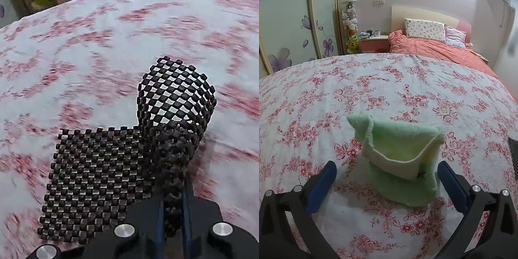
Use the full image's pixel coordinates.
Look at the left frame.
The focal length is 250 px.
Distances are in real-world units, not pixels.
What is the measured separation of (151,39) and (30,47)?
151mm

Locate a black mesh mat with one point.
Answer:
(141, 155)

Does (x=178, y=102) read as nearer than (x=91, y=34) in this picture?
Yes

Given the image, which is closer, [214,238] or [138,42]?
[214,238]

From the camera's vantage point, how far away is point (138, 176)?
5.37 inches

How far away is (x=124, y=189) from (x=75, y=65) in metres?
0.13

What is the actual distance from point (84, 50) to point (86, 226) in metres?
0.17

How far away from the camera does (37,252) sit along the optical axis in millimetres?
72

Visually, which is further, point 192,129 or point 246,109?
point 246,109

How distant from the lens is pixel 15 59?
267 mm

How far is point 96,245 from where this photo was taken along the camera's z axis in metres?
0.07

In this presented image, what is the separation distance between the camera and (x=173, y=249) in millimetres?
111

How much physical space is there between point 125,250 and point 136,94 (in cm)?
12.2

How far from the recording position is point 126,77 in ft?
0.63

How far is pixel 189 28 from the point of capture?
8.47 inches

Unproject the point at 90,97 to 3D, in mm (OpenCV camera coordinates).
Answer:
(-30, -24, 189)

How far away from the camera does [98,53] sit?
224 mm

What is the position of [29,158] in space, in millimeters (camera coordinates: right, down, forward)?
(-72, 20, 169)
